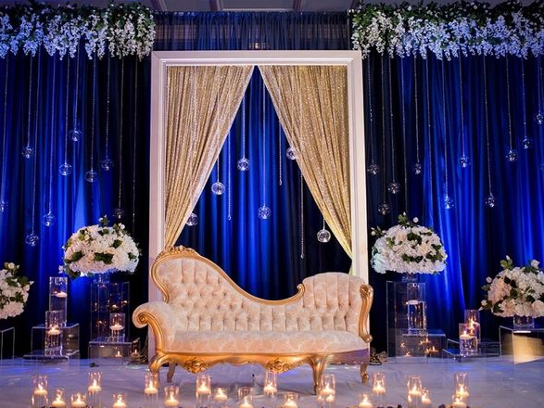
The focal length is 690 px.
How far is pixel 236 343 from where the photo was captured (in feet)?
17.5

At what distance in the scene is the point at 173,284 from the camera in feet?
19.4

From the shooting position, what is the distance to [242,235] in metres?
7.36

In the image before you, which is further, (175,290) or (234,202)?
(234,202)

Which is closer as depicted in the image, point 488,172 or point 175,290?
point 175,290

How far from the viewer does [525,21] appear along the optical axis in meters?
7.42

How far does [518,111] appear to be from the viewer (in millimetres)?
7637

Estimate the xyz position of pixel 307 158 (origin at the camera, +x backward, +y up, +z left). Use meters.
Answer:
(-7.27, 0.48, -0.37)

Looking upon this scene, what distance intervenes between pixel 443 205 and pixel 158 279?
10.7ft

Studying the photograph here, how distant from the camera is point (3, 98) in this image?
24.4ft

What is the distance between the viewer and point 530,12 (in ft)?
24.3

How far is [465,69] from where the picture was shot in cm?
768

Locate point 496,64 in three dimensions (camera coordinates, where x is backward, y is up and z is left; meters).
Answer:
(-7.72, 1.54, -2.48)

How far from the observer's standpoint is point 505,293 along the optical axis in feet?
22.5

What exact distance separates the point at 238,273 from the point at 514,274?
9.10ft

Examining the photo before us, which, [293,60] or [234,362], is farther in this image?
[293,60]

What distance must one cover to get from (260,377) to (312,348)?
0.78 metres

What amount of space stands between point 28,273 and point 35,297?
0.88 feet

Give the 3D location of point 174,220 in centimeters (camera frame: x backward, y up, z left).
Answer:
(-711, -17, 100)

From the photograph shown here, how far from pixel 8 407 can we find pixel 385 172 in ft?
14.7

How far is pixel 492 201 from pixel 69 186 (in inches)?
174
